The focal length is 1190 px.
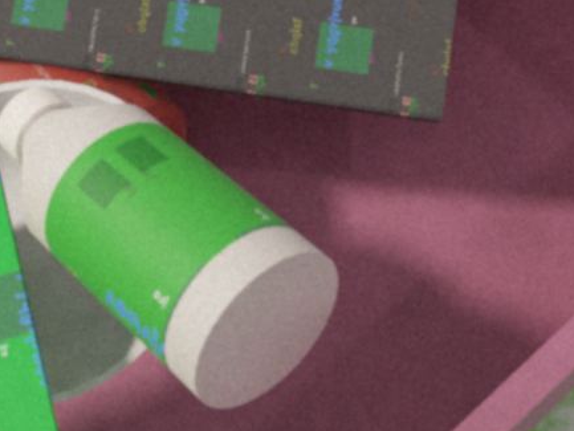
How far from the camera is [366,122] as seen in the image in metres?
0.582

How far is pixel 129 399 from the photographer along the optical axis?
0.545m

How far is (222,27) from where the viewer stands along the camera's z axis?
0.506m

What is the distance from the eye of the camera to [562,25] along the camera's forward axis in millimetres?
591

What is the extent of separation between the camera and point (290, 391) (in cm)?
54.2

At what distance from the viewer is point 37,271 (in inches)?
18.70

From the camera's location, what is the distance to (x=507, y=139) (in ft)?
1.883

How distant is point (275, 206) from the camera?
1.873 feet

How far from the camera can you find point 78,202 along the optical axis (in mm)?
397
